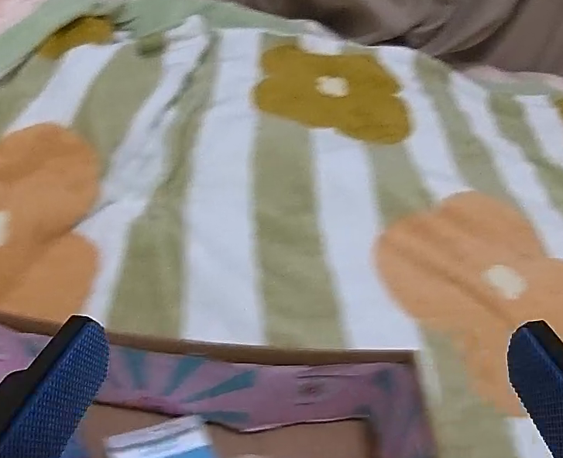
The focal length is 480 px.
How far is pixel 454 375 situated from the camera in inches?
15.17

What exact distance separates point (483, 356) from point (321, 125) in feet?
1.26

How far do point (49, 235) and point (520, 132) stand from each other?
0.74 metres

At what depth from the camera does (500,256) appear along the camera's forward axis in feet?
1.61

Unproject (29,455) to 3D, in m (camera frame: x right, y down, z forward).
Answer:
(-0.048, 0.044, 0.075)

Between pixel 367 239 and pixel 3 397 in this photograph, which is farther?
pixel 367 239

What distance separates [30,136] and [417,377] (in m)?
0.44

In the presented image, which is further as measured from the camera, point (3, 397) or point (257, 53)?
point (257, 53)

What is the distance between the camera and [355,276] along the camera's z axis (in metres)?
0.46

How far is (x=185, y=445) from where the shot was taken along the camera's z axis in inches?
11.52

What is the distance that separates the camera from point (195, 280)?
0.43 m

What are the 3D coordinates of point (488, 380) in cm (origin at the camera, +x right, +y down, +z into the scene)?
(18.2, 14.0, 38.4)

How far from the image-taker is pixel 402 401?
28.6cm

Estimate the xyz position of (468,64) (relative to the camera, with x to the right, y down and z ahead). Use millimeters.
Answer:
(422, -368, 975)

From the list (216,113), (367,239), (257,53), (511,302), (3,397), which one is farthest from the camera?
(257,53)

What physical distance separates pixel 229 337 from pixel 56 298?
0.530ft

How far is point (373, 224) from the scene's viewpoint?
51.5cm

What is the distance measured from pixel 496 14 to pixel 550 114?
23.7 centimetres

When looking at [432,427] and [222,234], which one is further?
[222,234]

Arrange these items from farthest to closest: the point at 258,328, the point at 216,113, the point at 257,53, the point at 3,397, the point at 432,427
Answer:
the point at 257,53, the point at 216,113, the point at 258,328, the point at 432,427, the point at 3,397

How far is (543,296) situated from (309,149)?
1.056 feet

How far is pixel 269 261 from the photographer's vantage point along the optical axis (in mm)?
461

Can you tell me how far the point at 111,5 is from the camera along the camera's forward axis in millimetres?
648
